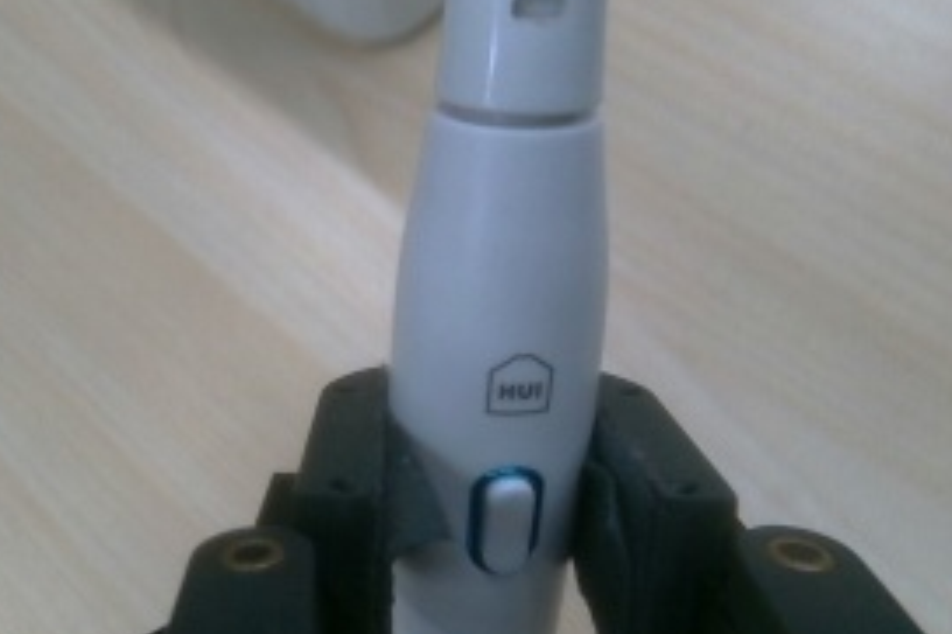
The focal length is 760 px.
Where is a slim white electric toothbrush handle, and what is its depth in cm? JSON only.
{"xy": [498, 306], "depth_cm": 7.8}
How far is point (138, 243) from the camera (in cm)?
23.6
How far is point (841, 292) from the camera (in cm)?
19.9
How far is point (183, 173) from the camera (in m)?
0.241
